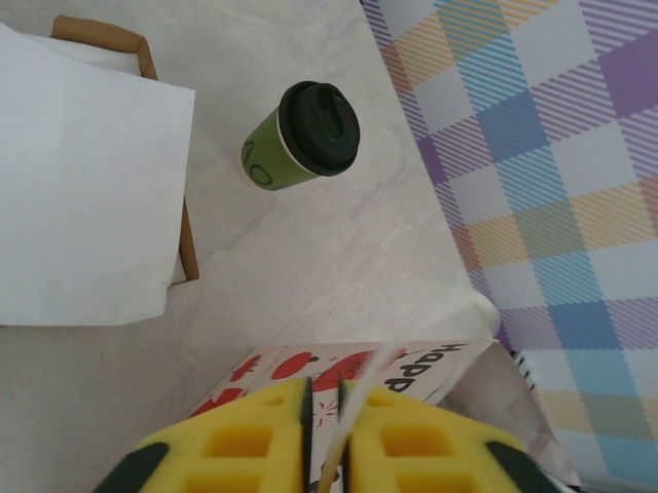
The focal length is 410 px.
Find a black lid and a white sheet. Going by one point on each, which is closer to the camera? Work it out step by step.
Black lid: pixel (319, 123), depth ≈ 35.2 cm
White sheet: pixel (95, 139), depth ≈ 30.0 cm
Depths: 30.0 < 35.2
Answer: white sheet
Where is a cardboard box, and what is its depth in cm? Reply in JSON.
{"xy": [95, 33], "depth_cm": 31.4}
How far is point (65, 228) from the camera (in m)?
0.279
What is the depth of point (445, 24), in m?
0.637
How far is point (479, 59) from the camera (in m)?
0.625
